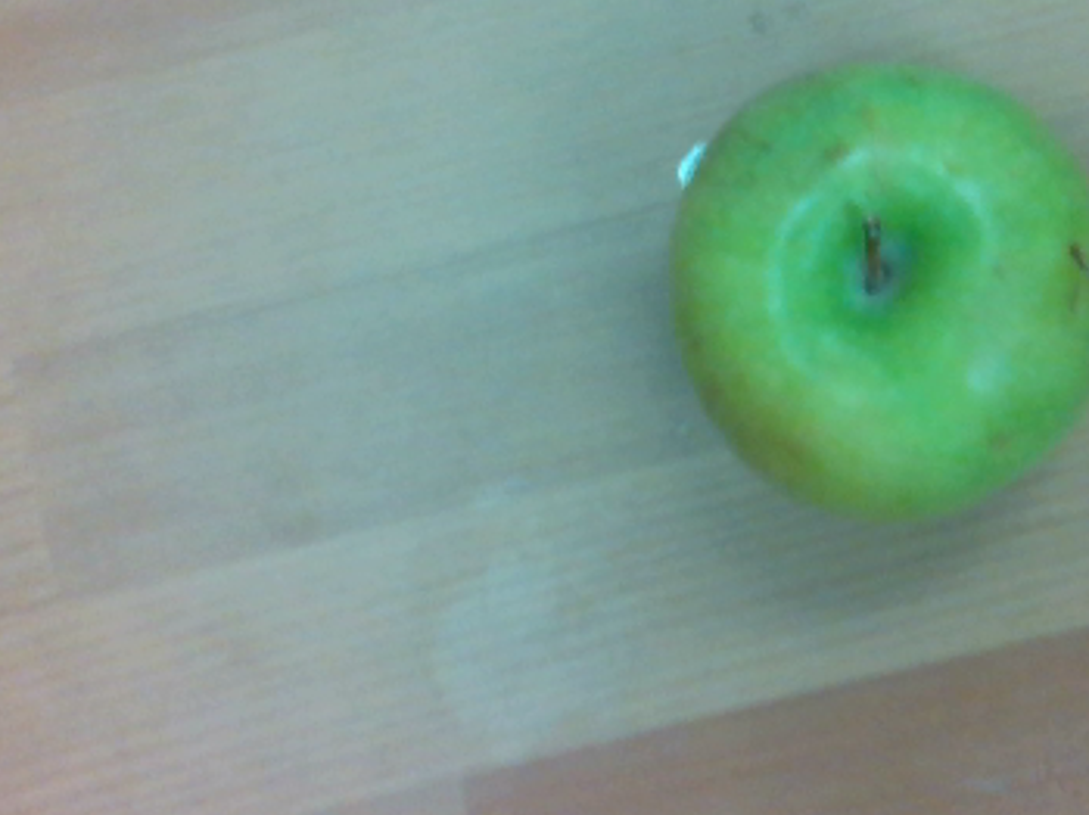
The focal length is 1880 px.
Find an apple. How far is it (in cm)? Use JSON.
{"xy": [894, 300], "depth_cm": 27.0}
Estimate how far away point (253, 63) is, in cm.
32.5
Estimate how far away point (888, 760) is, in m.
0.317
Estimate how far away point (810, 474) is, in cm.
27.3
